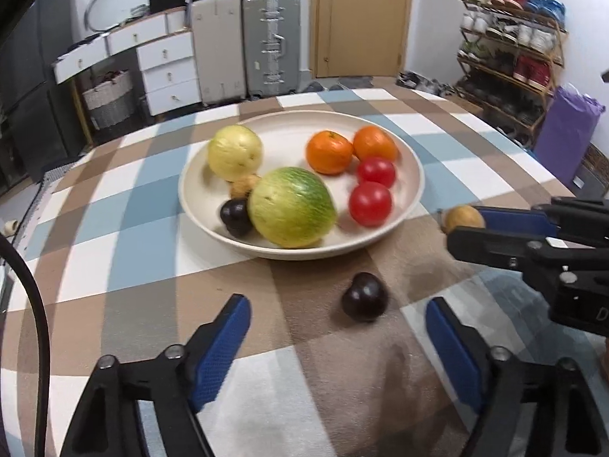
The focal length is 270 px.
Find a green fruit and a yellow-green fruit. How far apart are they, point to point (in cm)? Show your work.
Green fruit: at (292, 210), depth ~ 15.0 cm
Yellow-green fruit: at (235, 150), depth ~ 19.9 cm
Gap in the image plane ~ 7.9 cm
Depth gap = 19.9 - 15.0 = 4.9 cm
Total distance = sqrt(gap in the image plane**2 + depth gap**2) = sqrt(7.9**2 + 4.9**2) = 9.3 cm
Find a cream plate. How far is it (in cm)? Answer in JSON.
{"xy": [285, 132], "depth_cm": 27.6}
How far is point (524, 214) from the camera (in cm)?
13.1
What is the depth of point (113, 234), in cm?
18.2
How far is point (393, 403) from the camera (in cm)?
11.2
